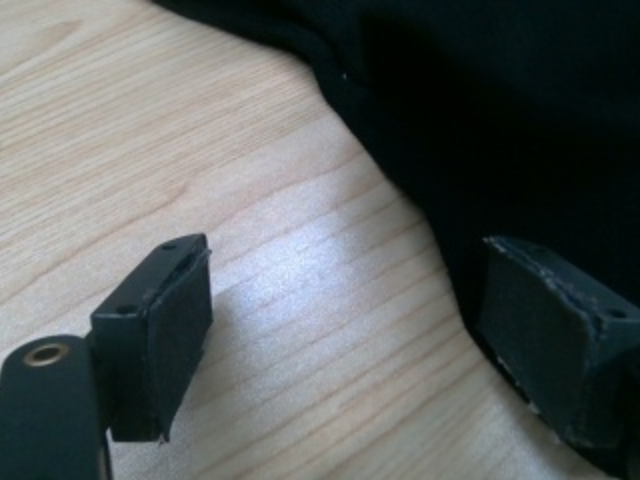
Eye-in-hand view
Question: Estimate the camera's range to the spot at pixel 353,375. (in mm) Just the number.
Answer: 99

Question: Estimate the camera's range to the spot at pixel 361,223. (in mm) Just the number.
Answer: 120

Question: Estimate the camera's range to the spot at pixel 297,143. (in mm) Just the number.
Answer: 134

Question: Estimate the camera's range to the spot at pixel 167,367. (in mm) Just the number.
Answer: 70

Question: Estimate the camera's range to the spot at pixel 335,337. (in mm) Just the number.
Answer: 103

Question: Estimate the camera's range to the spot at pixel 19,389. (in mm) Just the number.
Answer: 54

